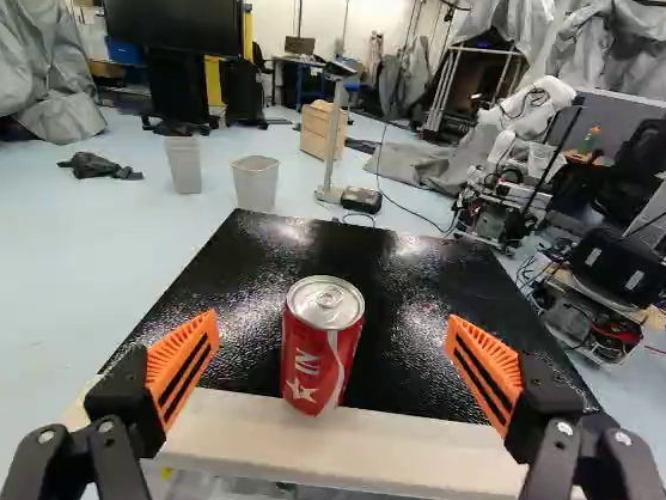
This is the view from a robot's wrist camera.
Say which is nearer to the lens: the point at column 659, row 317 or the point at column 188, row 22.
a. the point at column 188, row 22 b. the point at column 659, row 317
b
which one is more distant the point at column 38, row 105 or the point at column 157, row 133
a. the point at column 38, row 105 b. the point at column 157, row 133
b
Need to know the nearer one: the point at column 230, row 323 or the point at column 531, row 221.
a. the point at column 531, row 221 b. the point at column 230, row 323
b
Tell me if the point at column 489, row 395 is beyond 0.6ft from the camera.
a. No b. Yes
a
